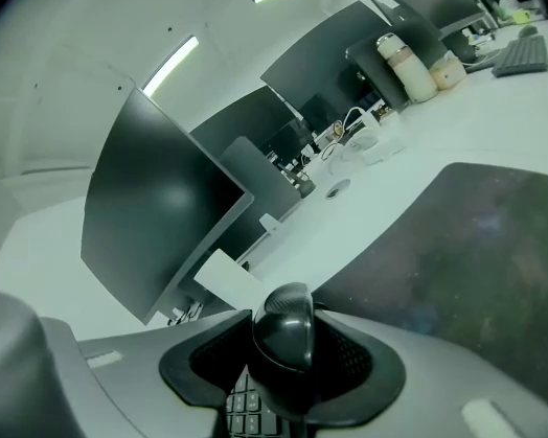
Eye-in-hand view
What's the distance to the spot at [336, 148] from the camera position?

The depth is 25.6 inches.

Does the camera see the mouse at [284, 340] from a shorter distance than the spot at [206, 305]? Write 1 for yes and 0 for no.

1

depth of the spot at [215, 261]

8.6 inches, roughly.

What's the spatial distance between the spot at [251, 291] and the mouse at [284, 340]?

About 6.3 inches, straight-line.

